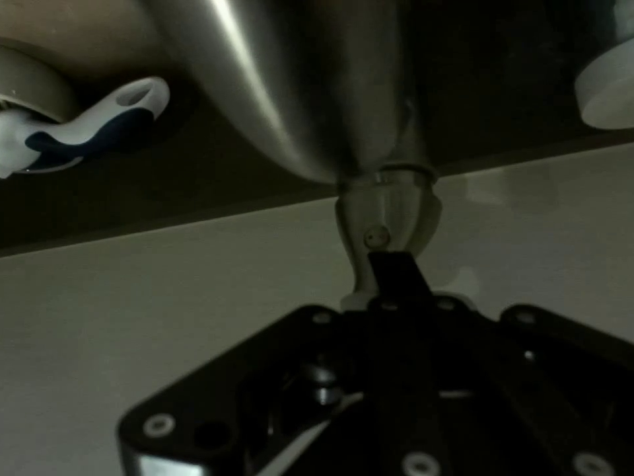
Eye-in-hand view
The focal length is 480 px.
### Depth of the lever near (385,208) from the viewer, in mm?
212 mm.

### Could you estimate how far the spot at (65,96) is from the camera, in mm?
344 mm.

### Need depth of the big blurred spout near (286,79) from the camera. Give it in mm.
72 mm.

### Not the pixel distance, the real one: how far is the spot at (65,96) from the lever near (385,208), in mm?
264 mm.

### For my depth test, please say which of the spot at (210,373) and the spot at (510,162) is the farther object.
The spot at (510,162).

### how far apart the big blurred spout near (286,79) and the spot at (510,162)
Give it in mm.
273 mm.

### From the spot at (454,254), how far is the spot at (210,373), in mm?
240 mm.

